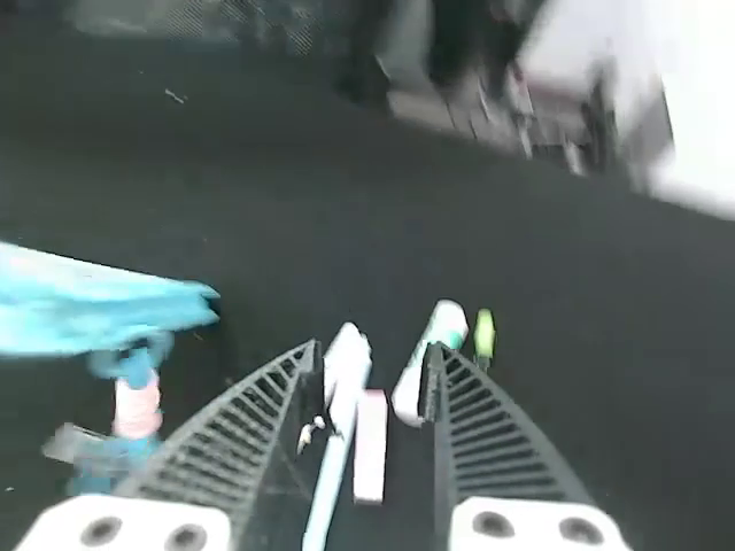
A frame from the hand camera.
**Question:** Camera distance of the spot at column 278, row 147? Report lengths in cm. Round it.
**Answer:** The spot at column 278, row 147 sits 45 centimeters from the camera.

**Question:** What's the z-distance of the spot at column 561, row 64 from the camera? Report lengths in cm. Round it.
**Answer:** The spot at column 561, row 64 sits 149 centimeters from the camera.

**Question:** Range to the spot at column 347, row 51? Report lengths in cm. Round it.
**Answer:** Seen from the camera, the spot at column 347, row 51 lies at a depth of 55 centimeters.

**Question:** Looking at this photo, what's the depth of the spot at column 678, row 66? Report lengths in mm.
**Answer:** From the lens, the spot at column 678, row 66 is about 1075 millimeters away.

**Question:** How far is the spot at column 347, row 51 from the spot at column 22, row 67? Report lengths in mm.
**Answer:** From the spot at column 347, row 51 to the spot at column 22, row 67 it is 305 millimeters.

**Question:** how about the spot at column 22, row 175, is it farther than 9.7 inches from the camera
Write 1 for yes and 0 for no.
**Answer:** 1

